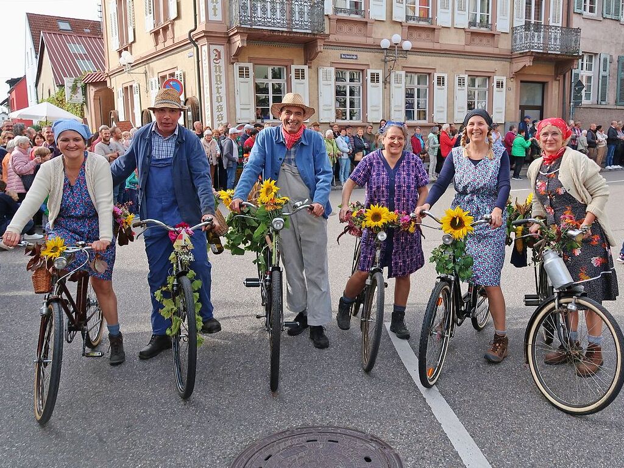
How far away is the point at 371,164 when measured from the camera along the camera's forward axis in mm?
4801

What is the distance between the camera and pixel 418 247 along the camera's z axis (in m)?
4.81

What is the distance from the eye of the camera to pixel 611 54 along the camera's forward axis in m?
28.7

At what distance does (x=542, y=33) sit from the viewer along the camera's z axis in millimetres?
24766

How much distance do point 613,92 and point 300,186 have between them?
29227mm

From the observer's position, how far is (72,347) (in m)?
4.81

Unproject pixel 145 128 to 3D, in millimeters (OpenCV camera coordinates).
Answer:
(-1267, -799, 4512)

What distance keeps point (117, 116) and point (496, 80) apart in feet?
52.8

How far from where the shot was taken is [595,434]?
332 cm

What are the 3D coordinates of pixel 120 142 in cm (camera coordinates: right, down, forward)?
(-418, -199, 1298)

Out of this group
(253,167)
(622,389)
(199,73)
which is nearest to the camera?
(622,389)

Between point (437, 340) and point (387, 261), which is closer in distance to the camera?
point (437, 340)

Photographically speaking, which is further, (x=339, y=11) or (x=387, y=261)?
(x=339, y=11)

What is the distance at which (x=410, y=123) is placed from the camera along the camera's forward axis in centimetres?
2336

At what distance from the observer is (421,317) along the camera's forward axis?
17.8 feet

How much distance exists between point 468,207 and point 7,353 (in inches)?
148

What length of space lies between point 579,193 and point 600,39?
28305mm

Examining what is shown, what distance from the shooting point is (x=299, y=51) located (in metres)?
20.9

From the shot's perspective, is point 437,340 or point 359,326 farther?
point 359,326

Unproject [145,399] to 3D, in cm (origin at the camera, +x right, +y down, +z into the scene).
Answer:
(-108, 108, 386)

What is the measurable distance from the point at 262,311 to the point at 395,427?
245 centimetres

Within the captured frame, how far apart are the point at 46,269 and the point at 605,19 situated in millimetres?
30779

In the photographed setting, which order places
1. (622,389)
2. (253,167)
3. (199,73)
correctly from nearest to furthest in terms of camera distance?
(622,389) → (253,167) → (199,73)
